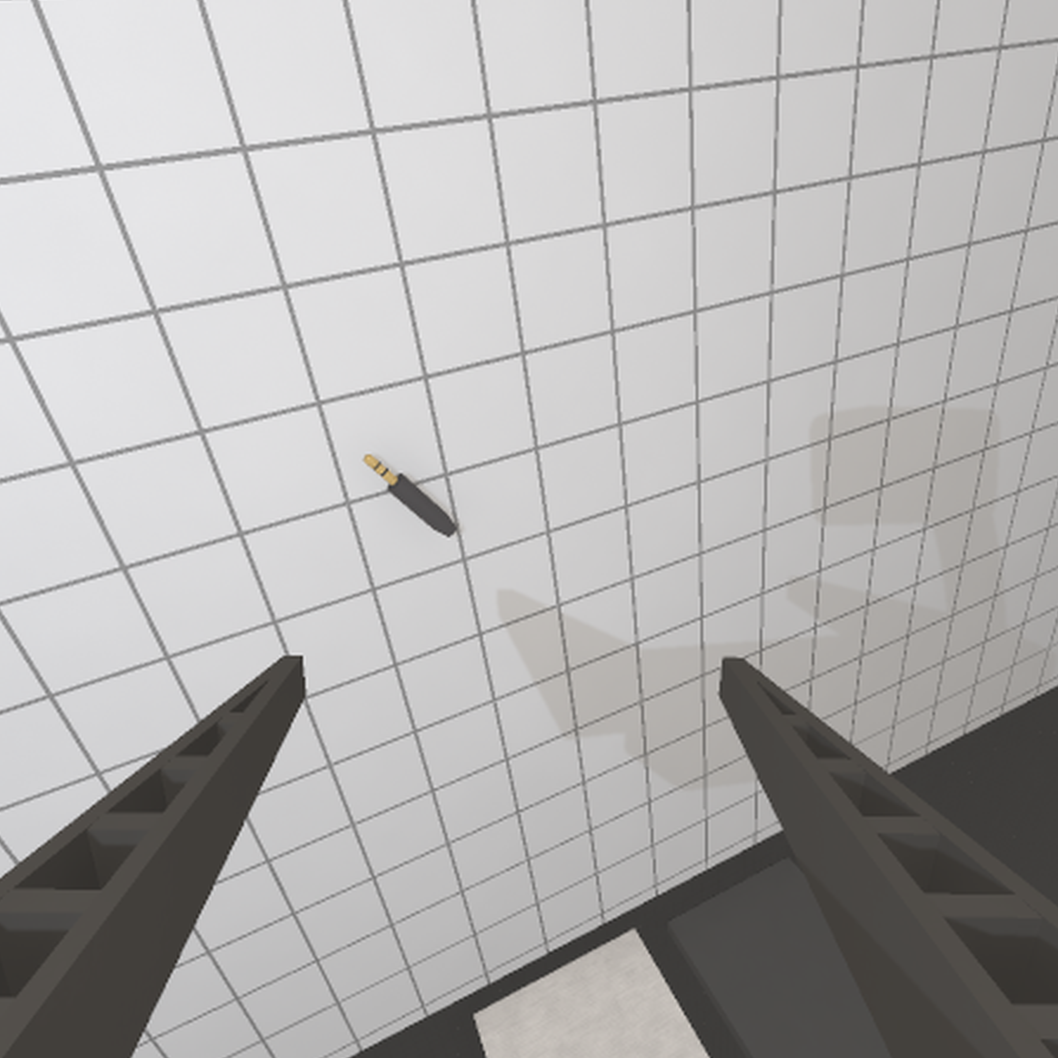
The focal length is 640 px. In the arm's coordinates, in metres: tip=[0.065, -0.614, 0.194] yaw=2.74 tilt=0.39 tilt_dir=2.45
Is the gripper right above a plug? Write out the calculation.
Plug: at (415, 498)
Going straight down, the gripper lands at: (401, 501)
Error right in the image ≈ 0.004 m
Error up in the image ≈ 0.001 m
Image right, in the arm's axes = (cos(yaw), sin(yaw)) = (cos(2.74), sin(2.74)) = (-0.920, 0.391)
Image up, in the arm's axes = (-sin(yaw), cos(yaw)) = (-0.391, -0.920)
Move = error right × image right + error up × image up = 0.004 × (-0.920, 0.391) + 0.001 × (-0.391, -0.920) = (-0.004, 0.001) m
Goal = tip + move = (0.065, -0.614) + (-0.004, 0.001) = (0.061, -0.613) m
Length of the move = √((-0.004)² + 0.001²) = 0.004 m
Lined up (within 0.02 m)? 0.004 < 0.02, so yes
